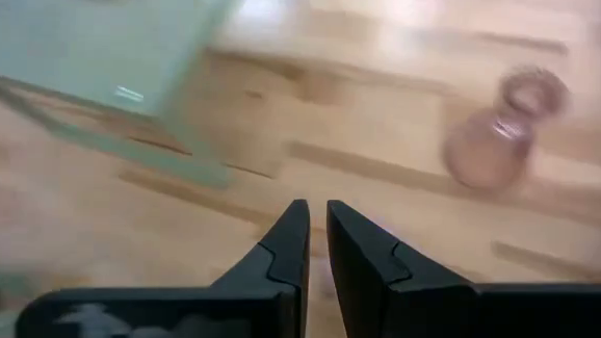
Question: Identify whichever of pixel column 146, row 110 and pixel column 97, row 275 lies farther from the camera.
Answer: Pixel column 97, row 275 is farther.

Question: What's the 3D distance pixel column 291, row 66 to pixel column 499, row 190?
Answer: Close to 0.235m.

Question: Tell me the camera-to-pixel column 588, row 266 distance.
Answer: The camera is 0.249m from pixel column 588, row 266.

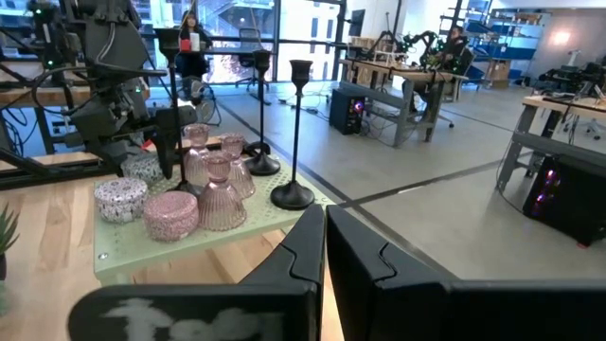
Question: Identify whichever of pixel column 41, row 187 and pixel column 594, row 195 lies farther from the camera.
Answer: Pixel column 594, row 195 is farther.

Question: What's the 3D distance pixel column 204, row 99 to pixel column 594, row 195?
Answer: Close to 3.740m.

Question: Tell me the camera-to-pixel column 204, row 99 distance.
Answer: The camera is 3.779m from pixel column 204, row 99.

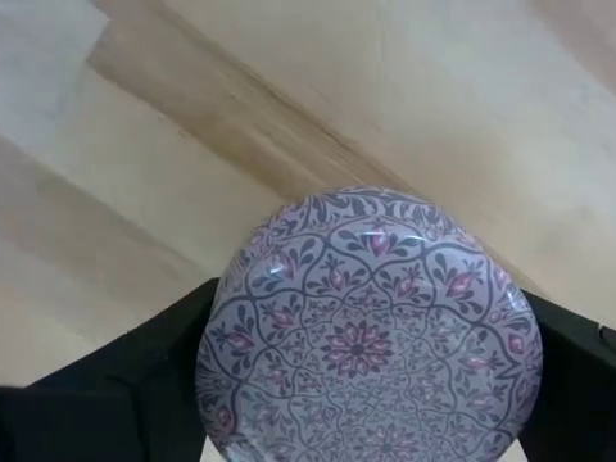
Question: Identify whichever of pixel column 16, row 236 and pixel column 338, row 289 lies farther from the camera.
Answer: Pixel column 16, row 236 is farther.

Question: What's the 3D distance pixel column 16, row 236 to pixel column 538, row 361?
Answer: Close to 0.140m.

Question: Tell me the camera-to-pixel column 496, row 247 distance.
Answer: The camera is 0.126m from pixel column 496, row 247.

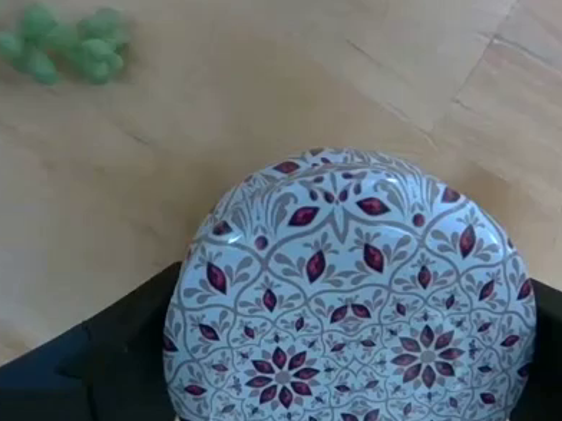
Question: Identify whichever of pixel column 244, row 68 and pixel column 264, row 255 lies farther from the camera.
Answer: Pixel column 244, row 68 is farther.

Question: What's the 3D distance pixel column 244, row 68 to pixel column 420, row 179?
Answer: Close to 0.051m.

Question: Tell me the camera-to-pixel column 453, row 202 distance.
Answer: The camera is 0.067m from pixel column 453, row 202.

